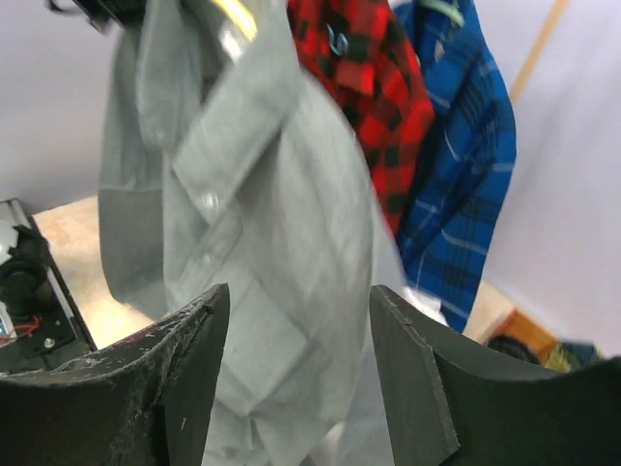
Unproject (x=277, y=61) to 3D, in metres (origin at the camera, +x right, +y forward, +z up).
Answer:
(-0.018, 0.210, 0.097)

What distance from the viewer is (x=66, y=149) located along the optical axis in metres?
0.810

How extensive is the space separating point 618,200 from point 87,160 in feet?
3.425

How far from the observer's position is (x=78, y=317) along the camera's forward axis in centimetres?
63.9

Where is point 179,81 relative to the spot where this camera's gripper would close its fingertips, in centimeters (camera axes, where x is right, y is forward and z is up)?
(-9.7, 13.9, 13.8)

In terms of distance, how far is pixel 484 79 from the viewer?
470 millimetres

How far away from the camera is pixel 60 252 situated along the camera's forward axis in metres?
0.728

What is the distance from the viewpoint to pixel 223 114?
21.9 cm

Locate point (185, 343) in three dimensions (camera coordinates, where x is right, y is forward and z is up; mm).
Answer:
(-30, 92, -26)

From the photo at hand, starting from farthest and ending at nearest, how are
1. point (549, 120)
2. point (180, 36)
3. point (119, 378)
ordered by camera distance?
point (549, 120)
point (180, 36)
point (119, 378)

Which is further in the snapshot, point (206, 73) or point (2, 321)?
point (2, 321)

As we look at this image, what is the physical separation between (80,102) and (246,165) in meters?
0.724

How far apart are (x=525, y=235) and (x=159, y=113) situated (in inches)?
28.92

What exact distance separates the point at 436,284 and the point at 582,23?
45.2 cm

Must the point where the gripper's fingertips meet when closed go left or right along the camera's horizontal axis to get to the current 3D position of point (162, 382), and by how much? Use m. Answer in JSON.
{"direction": "left", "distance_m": 0.027}

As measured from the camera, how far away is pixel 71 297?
66.4 cm

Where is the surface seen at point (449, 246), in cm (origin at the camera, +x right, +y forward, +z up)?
(21.1, 57.5, -1.5)

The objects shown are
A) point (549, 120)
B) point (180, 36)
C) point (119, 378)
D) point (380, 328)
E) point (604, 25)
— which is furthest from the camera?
point (549, 120)

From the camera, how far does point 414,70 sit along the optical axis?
49.7cm

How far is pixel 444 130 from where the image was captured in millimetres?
538

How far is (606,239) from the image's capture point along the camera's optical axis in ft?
2.152

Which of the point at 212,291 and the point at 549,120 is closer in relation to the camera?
the point at 212,291

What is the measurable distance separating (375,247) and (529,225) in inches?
26.46

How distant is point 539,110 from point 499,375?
2.425ft

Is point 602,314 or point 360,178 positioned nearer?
point 360,178

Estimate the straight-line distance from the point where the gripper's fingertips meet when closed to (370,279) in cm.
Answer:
7.5

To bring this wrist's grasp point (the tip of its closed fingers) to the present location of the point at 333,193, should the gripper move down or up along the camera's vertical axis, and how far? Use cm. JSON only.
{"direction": "up", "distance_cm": 4.4}
